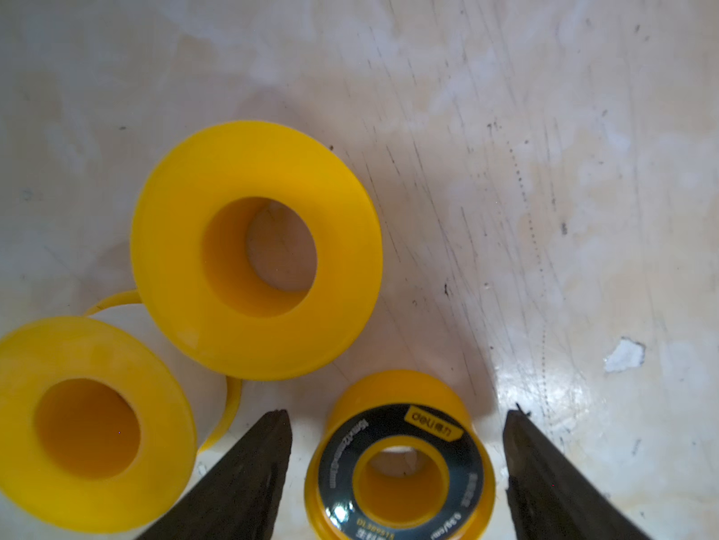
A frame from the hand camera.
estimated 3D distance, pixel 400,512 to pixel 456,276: 6.9 centimetres
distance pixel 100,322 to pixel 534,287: 11.6 centimetres
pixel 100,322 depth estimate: 7.8 centimetres
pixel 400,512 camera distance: 9.2 centimetres
